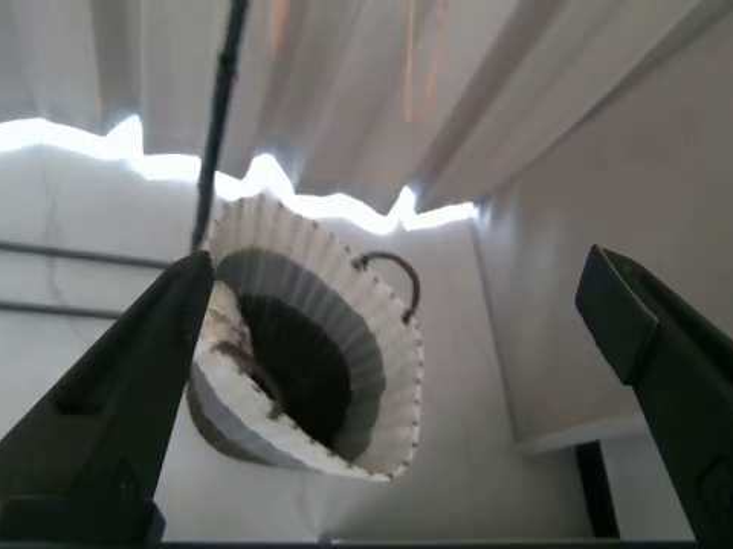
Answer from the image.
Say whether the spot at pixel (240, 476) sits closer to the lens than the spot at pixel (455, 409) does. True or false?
True.

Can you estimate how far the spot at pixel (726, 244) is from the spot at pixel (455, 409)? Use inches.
Just about 29.2 inches.

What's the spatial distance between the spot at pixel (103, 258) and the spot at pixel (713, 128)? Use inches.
That's roughly 55.4 inches.

